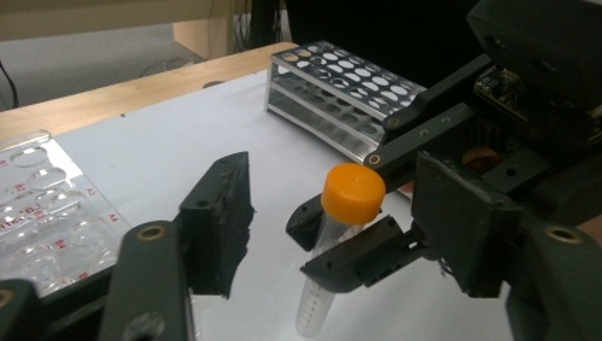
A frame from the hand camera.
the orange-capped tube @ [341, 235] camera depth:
113 mm
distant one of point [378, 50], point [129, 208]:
point [378, 50]
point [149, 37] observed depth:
2132 mm
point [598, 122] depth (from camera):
99 mm
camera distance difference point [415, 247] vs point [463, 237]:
38 mm
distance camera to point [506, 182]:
104 mm
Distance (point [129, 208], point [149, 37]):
2298 mm
